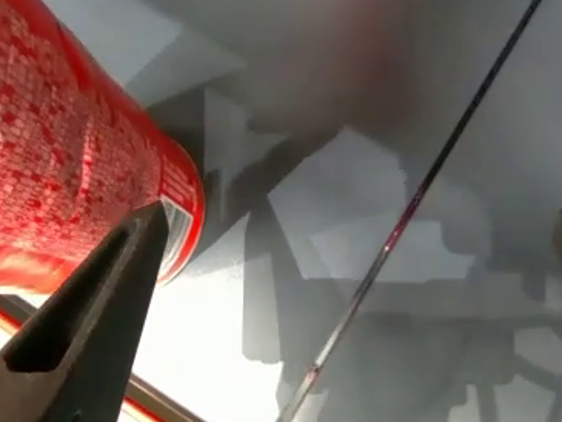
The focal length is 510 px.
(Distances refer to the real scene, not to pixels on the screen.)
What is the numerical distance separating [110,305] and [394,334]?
0.398 feet

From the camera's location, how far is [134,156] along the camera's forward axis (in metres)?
0.147

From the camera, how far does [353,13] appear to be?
0.722ft

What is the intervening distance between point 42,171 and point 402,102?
14.5 centimetres

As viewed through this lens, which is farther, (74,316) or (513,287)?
(513,287)

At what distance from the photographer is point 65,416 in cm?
7.5

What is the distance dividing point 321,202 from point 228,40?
0.083 metres

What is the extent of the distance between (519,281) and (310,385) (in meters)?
0.089

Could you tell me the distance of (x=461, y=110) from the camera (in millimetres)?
205

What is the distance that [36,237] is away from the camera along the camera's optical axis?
0.119 meters

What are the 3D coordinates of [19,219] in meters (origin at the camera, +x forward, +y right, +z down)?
(0.111, -0.055, 0.002)

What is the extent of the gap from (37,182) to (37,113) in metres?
0.015

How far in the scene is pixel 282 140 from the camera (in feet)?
0.683

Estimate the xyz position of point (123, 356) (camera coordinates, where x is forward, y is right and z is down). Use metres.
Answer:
(0.099, -0.030, 0.028)

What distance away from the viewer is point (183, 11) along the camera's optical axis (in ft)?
0.749

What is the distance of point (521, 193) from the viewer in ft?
0.634

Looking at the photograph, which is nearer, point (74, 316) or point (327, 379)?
point (74, 316)

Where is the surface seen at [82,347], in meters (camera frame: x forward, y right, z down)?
(0.081, -0.031, 0.022)

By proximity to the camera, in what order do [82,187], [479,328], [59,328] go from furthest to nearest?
[479,328] → [82,187] → [59,328]

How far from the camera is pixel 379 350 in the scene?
0.600ft

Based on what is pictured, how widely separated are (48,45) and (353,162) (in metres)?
0.123

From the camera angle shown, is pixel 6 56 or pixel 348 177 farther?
pixel 348 177

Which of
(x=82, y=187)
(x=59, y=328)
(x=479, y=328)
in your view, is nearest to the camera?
(x=59, y=328)
